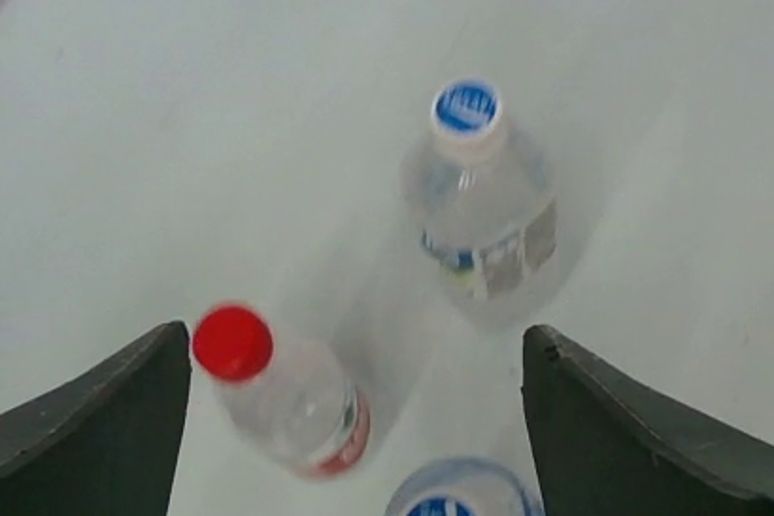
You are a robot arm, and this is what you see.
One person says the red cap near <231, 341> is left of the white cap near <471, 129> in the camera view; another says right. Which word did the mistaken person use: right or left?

right

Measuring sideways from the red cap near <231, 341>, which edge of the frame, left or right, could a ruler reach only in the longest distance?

right

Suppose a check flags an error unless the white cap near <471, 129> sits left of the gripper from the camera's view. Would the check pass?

no

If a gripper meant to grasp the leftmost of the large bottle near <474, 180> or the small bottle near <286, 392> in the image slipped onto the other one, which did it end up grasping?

the large bottle

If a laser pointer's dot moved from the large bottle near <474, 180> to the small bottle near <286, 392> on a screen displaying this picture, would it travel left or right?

left

